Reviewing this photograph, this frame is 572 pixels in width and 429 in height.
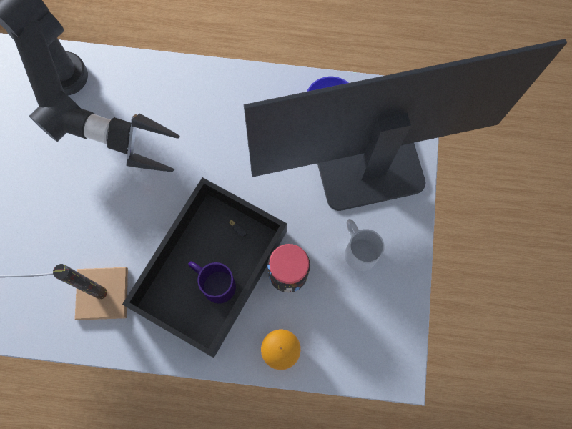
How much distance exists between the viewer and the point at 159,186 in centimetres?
136.0

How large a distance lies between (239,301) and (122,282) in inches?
10.04

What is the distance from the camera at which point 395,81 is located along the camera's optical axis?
976 mm

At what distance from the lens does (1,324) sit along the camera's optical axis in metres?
1.276

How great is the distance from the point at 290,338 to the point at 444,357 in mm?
1099

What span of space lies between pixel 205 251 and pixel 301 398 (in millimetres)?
974

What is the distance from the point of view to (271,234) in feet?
4.369

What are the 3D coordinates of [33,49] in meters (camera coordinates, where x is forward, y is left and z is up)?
(1.198, 0.482, 0.315)

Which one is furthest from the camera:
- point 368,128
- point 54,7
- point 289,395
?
point 54,7

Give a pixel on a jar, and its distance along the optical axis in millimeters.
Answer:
(288, 267), 1203 millimeters

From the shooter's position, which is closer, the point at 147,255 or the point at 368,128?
the point at 368,128

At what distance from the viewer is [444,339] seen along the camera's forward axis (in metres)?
2.159

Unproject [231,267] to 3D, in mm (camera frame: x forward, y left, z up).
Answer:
(1312, 115, -110)

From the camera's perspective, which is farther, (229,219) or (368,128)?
(229,219)

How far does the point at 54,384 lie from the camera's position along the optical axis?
210.1cm

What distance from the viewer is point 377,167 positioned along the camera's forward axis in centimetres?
129.8

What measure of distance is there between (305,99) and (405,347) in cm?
58.5

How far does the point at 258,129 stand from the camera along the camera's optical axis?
3.396 ft
